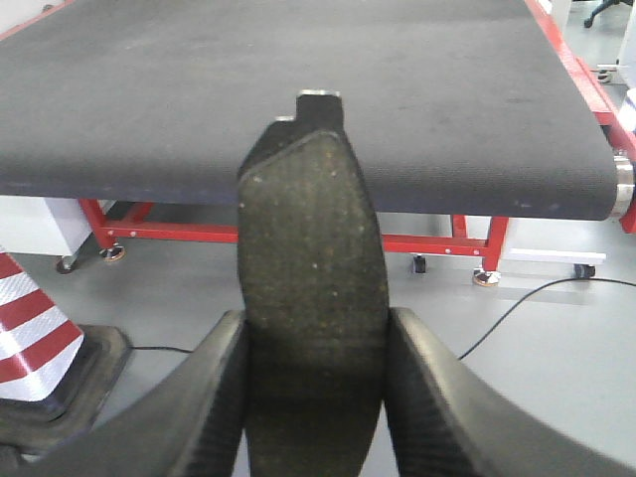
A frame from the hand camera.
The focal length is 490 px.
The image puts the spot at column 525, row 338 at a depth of five feet.
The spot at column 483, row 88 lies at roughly three feet from the camera.
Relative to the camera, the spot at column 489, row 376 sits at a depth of four feet.
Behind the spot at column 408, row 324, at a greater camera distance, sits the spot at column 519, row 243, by five feet.
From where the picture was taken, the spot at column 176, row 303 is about six feet away.
